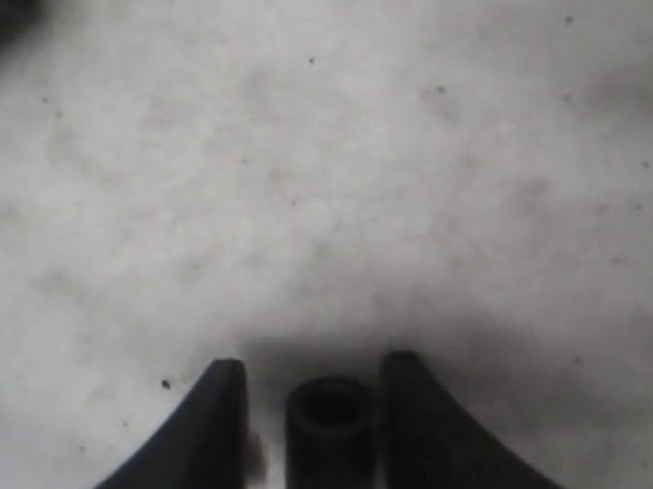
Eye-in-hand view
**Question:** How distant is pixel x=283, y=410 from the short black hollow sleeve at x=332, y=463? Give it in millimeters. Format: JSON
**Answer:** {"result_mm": 20}

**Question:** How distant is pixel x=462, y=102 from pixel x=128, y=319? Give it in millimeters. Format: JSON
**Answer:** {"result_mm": 73}

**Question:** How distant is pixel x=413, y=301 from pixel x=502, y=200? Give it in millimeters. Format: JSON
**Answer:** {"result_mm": 22}

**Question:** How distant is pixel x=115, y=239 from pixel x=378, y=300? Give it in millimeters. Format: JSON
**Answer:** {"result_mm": 49}

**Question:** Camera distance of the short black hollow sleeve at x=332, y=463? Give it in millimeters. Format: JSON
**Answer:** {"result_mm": 102}

